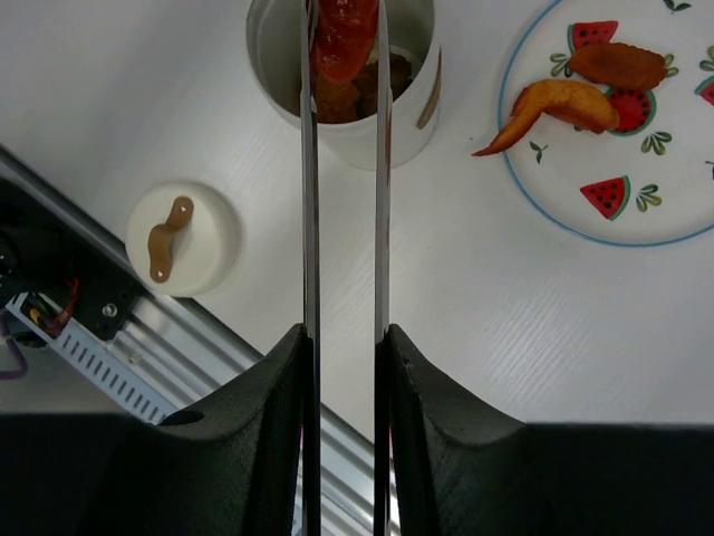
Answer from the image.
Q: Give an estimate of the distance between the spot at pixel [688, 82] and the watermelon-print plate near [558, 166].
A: 0.108 m
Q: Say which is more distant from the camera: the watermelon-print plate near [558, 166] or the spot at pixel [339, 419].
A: the spot at pixel [339, 419]
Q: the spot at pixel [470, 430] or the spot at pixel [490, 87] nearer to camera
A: the spot at pixel [470, 430]
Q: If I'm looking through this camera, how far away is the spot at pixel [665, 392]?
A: 0.351 m
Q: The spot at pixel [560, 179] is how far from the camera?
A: 0.345 m
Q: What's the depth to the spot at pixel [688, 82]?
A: 0.324 m
